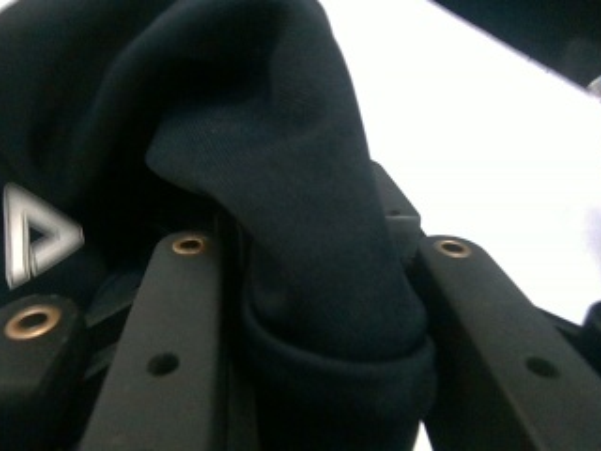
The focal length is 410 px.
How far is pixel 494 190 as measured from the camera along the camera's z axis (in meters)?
0.322

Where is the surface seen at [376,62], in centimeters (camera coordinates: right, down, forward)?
(6.3, -13.6, 34.5)

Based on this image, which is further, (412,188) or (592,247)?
(592,247)

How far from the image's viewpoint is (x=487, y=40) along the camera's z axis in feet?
1.305

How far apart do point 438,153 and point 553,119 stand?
135 mm

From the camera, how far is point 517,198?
0.326 meters

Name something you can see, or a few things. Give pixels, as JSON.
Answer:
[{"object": "small grey triangular logo", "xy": [36, 233]}]

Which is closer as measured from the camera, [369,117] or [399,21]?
[369,117]

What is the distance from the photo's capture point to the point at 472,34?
39.5 cm

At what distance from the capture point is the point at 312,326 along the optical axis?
65mm

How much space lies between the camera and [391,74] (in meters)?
0.344

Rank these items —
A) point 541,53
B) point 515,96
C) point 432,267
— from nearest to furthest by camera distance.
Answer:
point 432,267 → point 515,96 → point 541,53

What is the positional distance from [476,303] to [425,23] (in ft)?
1.264

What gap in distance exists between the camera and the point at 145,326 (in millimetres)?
60

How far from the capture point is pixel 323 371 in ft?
0.207

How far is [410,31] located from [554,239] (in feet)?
0.707

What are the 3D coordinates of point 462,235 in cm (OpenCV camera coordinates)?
(11.4, 0.7, 29.6)

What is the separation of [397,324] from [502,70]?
0.394m
